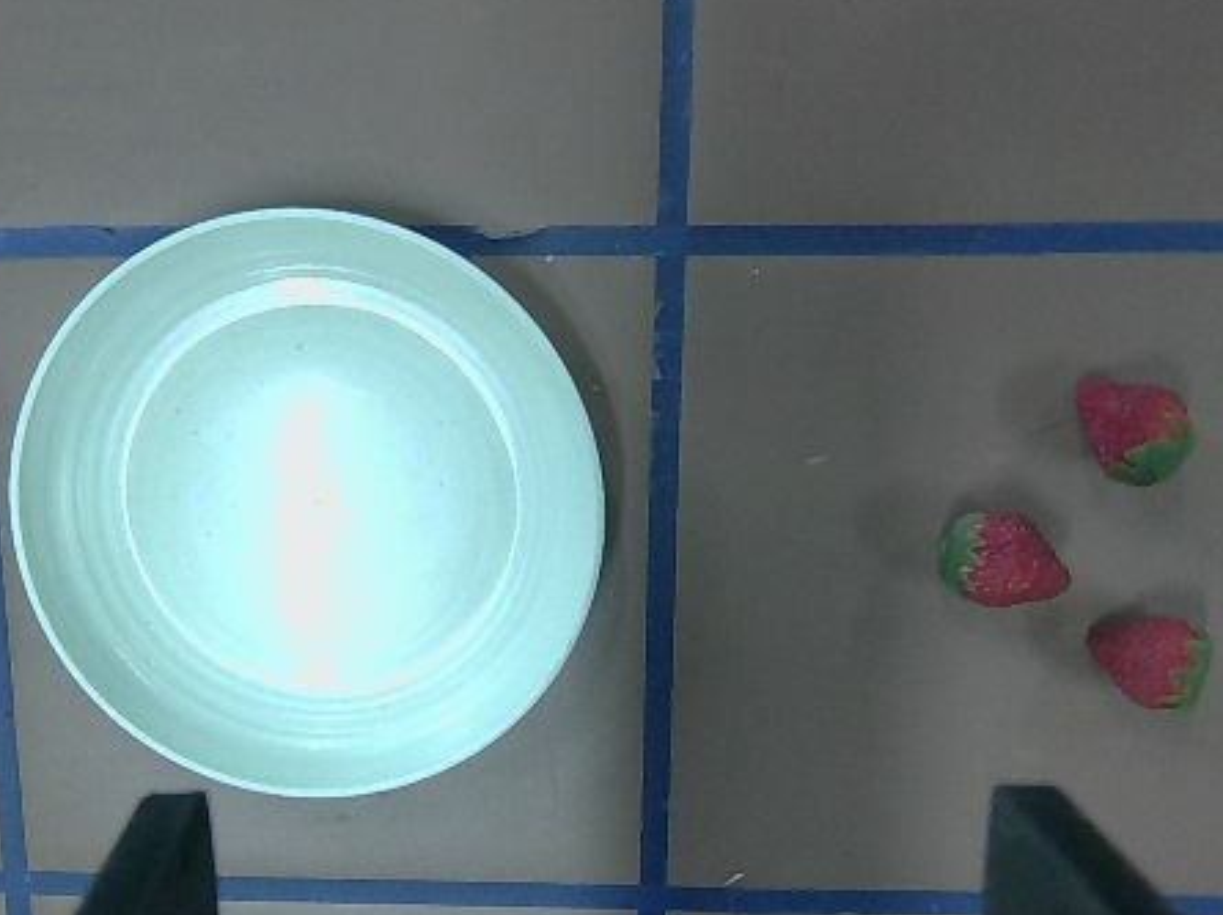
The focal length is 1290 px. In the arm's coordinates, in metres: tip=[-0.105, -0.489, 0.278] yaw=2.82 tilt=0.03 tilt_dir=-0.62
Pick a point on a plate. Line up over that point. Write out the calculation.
Plate: pixel (309, 506)
Where the gripper would land: (585, 463)
Gap right in the picture: about -0.093 m
Gap up in the picture: about -0.015 m
Picture right, in the arm's axes = (cos(yaw), sin(yaw)) = (cos(2.82), sin(2.82)) = (-0.949, 0.316)
Picture up, in the arm's axes = (-sin(yaw), cos(yaw)) = (-0.316, -0.949)
Move = gap right * picture right + gap up * picture up = -0.093 * (-0.949, 0.316) + (-0.015) * (-0.316, -0.949) = (0.093, -0.015) m
Target = tip + move = (-0.105, -0.489) + (0.093, -0.015) = (-0.012, -0.504) m
Distance to move = sqrt(0.093^2 + (-0.015)^2) = 0.094 m
Lined up before moving (within 0.02 m)? 0.094 >= 0.02, so no
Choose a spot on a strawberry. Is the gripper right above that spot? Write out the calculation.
Strawberry: pixel (999, 561)
Where the gripper would land: (585, 463)
Gap right in the picture: about 0.131 m
Gap up in the picture: about -0.031 m
Picture right, in the arm's axes = (cos(yaw), sin(yaw)) = (cos(2.82), sin(2.82)) = (-0.949, 0.316)
Picture up, in the arm's axes = (-sin(yaw), cos(yaw)) = (-0.316, -0.949)
Move = gap right * picture right + gap up * picture up = 0.131 * (-0.949, 0.316) + (-0.031) * (-0.316, -0.949) = (-0.115, 0.071) m
Target = tip + move = (-0.105, -0.489) + (-0.115, 0.071) = (-0.220, -0.418) m
Distance to move = sqrt((-0.115)^2 + 0.071^2) = 0.135 m
Lined up (within 0.02 m)? 0.135 >= 0.02, so no
